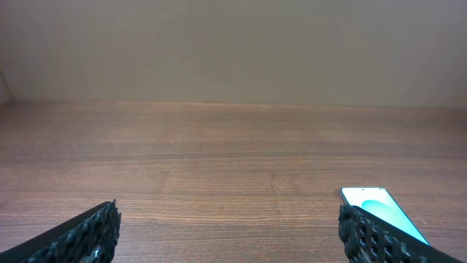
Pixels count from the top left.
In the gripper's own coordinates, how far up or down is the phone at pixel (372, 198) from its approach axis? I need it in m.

Go 0.160 meters down.

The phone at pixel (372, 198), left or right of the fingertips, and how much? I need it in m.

Around 0.197 meters right.

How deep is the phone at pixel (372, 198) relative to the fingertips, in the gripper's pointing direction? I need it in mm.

About 189 millimeters.

